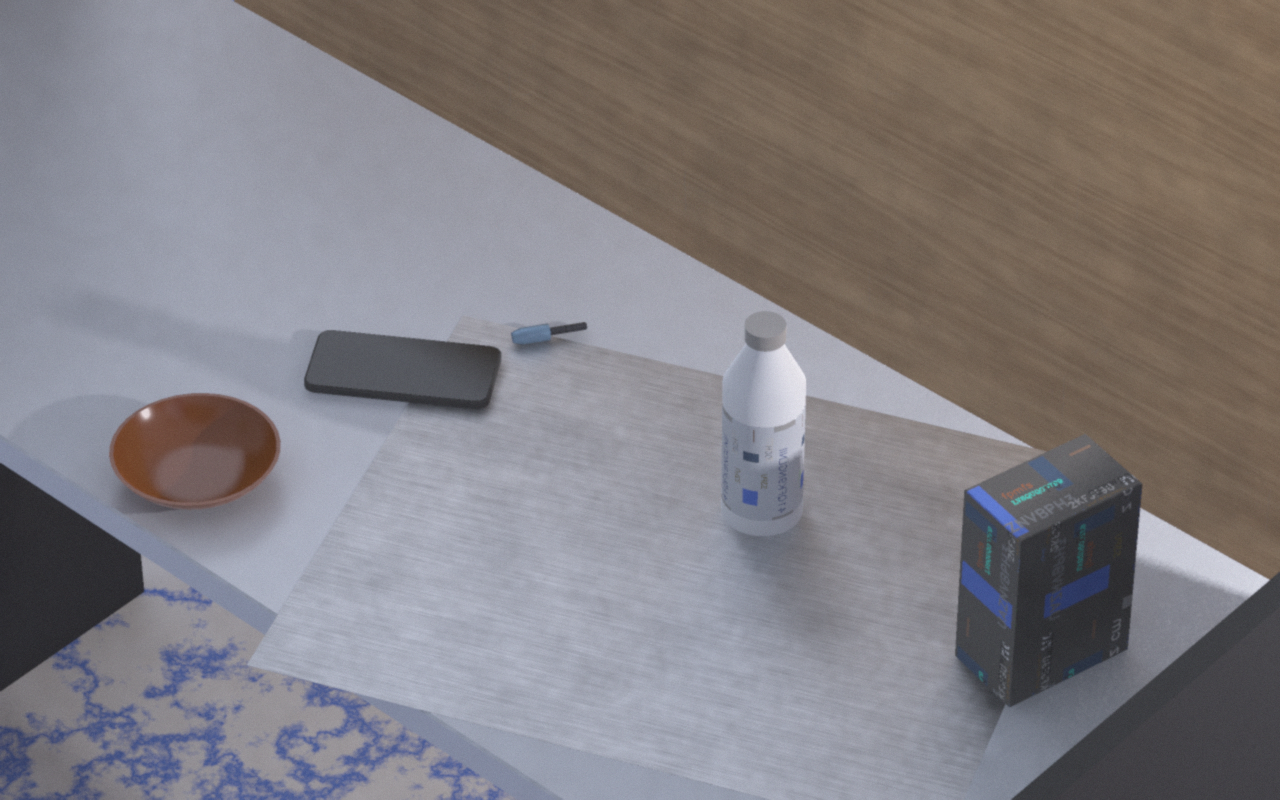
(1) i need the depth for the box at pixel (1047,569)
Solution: 3.29 m
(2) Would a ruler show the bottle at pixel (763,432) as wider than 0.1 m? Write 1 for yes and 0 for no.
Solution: 0
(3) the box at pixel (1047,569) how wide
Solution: 0.13 m
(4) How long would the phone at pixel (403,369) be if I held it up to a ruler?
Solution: 0.14 m
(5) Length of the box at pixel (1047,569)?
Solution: 0.18 m
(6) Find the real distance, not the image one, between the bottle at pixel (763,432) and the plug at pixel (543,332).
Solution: 0.29 m
